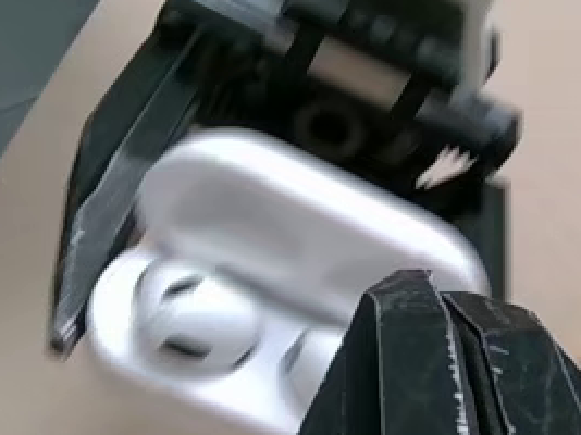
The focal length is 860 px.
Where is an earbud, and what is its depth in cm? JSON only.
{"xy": [194, 318], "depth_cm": 11.9}
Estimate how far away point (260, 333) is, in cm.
12.5
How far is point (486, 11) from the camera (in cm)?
17.5
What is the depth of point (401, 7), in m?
0.161
